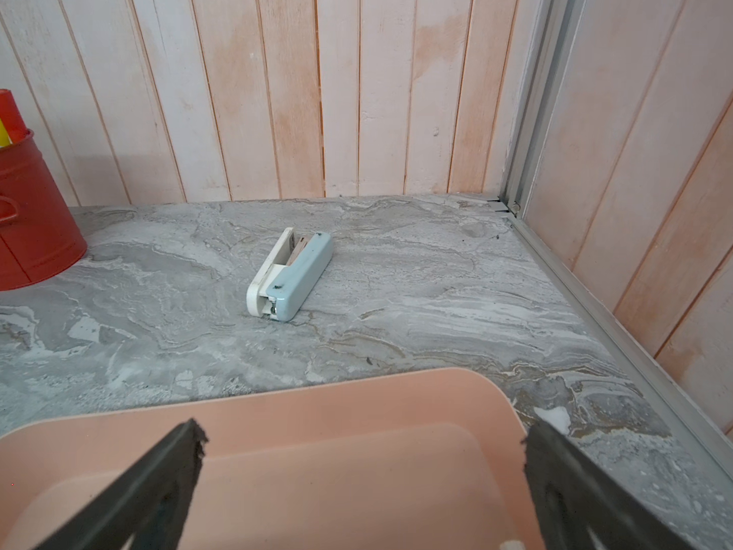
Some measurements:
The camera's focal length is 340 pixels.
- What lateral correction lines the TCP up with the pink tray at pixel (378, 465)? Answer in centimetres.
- Right by 0.7 cm
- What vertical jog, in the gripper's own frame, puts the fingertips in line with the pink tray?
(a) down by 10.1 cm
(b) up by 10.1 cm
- a
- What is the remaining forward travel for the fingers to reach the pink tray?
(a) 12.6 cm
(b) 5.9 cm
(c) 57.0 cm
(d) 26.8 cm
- b
